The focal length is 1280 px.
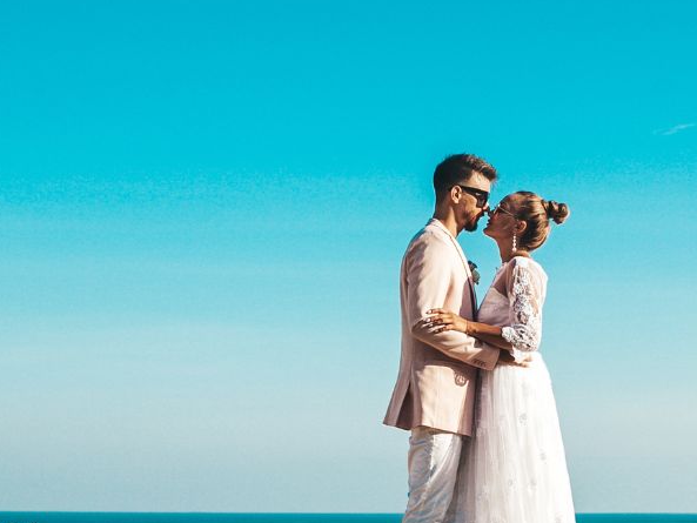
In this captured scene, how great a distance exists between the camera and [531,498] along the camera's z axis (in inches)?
326

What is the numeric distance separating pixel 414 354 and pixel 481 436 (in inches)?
27.9

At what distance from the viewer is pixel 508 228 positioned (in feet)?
28.8

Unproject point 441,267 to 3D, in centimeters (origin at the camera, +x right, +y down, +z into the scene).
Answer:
(62, 4, 850)

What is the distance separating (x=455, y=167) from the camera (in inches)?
347

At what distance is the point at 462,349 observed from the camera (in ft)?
27.3

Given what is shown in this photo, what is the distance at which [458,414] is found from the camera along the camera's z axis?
8.41 meters

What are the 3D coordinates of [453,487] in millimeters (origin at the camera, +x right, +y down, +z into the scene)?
(701, 1513, 8440)

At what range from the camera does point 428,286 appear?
8.43 meters

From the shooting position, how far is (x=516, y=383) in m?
8.45

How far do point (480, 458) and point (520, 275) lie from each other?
126 centimetres

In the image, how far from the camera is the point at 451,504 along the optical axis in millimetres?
8513

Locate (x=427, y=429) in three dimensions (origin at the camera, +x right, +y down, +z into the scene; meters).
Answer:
(0.52, 1.11, 8.35)

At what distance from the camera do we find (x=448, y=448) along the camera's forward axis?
838 cm

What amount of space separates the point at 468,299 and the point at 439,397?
79cm

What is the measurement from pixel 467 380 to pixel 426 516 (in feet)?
3.11
